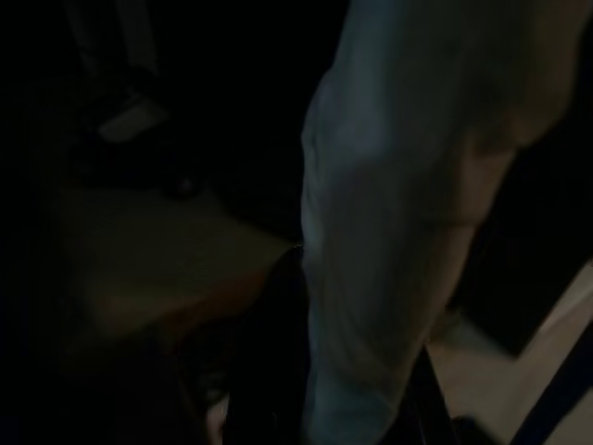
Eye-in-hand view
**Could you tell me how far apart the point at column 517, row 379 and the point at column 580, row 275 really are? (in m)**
0.273 metres

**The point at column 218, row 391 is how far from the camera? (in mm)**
761 millimetres

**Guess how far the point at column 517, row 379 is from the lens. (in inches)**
33.3 inches

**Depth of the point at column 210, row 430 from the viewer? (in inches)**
24.9 inches

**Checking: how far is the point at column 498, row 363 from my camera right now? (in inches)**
34.3 inches

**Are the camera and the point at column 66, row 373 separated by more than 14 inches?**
yes

